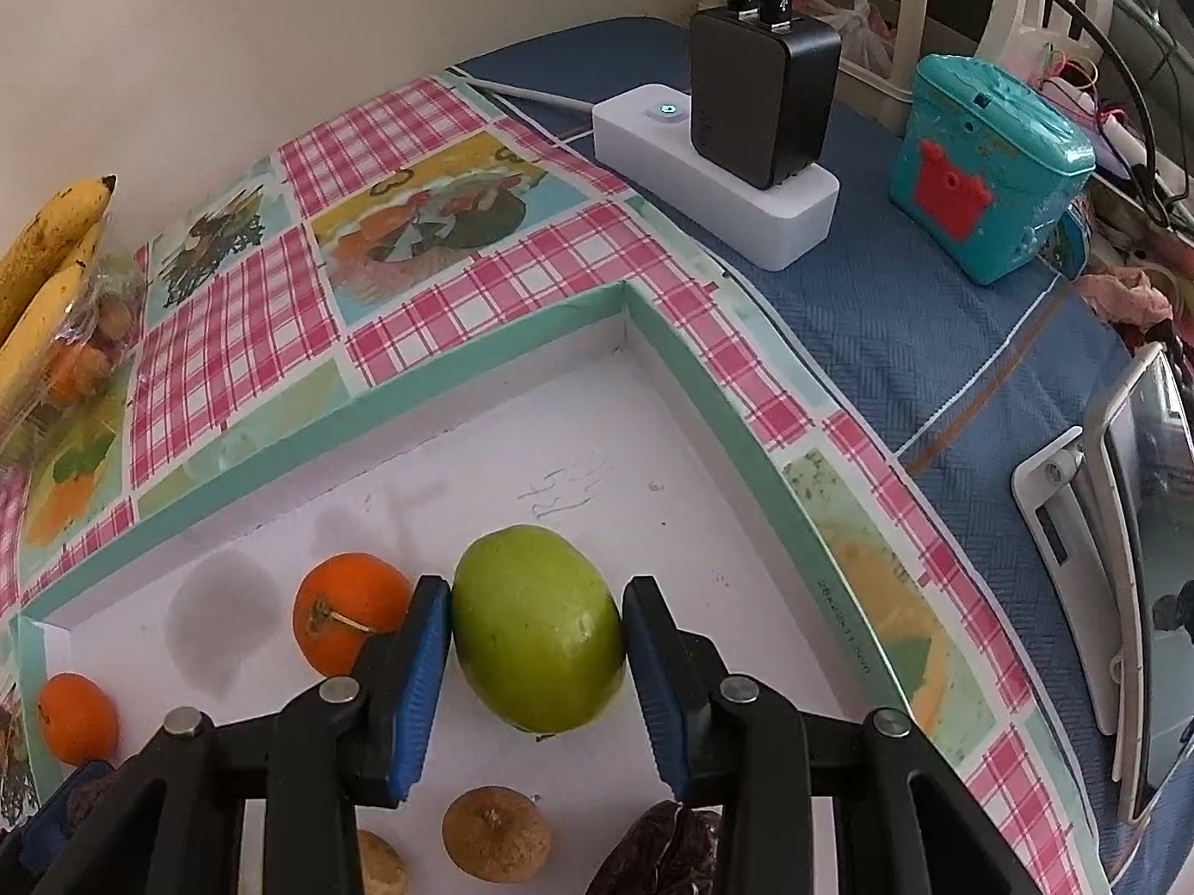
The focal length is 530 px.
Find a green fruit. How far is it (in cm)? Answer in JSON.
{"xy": [539, 626], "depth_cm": 10.5}
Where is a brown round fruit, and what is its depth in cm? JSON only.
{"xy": [498, 833], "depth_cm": 10.0}
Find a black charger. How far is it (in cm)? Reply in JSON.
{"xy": [763, 97], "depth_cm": 13.3}
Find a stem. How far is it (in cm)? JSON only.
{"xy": [327, 612], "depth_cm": 12.0}
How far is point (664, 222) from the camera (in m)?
0.19
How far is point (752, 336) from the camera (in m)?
0.17
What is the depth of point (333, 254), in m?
0.23
